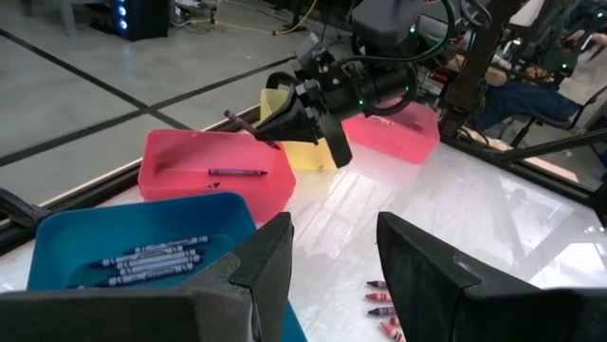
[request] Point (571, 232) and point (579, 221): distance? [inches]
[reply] 2.5 inches.
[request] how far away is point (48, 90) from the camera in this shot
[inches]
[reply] 71.4 inches.
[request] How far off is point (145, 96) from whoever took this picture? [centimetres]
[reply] 199.1 centimetres.
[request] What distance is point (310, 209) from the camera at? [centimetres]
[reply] 47.3 centimetres.
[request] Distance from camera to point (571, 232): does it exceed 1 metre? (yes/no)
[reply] No.
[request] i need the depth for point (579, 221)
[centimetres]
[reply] 63.4 centimetres.
